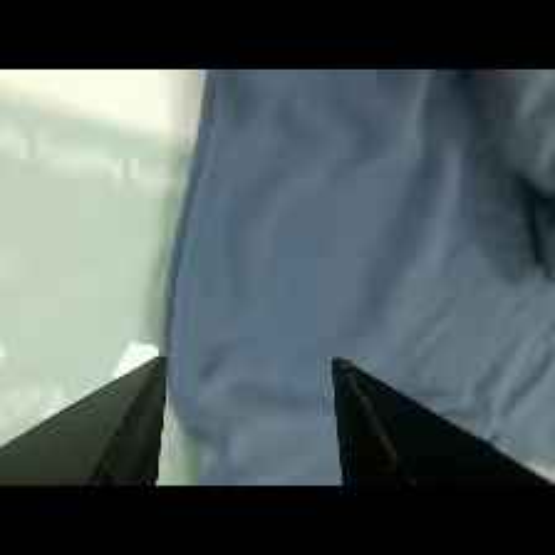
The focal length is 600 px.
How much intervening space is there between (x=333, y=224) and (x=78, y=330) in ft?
0.433

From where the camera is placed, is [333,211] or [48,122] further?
[333,211]

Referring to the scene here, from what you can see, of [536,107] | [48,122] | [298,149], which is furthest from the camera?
[536,107]

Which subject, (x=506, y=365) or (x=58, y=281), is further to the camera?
(x=506, y=365)

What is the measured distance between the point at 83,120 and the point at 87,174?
0.82 inches

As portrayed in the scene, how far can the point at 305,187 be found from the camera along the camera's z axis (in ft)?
0.919

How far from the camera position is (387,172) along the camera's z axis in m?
0.298

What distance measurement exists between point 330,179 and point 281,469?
7.16 inches

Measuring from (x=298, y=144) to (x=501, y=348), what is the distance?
23.9cm

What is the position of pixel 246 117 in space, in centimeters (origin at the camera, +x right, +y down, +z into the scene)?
(-0.5, -7.0, 24.7)

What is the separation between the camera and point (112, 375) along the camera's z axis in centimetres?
27.9

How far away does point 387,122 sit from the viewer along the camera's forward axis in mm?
284

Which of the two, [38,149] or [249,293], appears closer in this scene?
[38,149]

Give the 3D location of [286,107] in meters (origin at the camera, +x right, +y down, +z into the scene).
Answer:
(0.012, -0.076, 0.252)

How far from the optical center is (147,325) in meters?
0.275

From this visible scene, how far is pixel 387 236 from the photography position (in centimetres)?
31.8

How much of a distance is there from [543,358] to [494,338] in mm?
72

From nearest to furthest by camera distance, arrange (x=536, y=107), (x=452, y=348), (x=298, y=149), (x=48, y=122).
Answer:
(x=48, y=122) < (x=298, y=149) < (x=536, y=107) < (x=452, y=348)

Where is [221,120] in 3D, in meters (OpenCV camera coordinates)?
(-0.015, -0.068, 0.243)

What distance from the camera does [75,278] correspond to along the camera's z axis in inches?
9.81

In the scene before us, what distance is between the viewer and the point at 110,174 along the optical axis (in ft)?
0.770

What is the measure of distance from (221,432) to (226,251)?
0.108 meters

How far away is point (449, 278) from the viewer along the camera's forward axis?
35.6 cm
